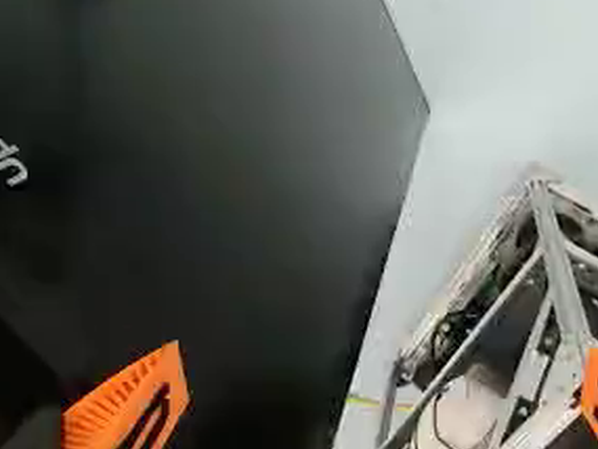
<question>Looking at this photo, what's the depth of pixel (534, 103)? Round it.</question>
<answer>I'd say 80 centimetres.</answer>
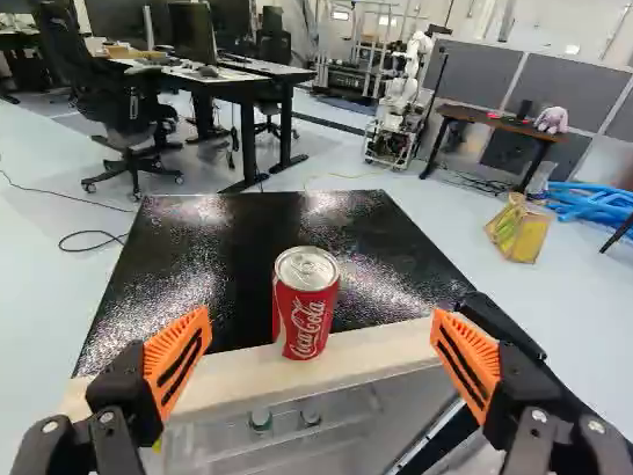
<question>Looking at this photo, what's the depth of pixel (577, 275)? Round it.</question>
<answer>I'd say 182 centimetres.</answer>
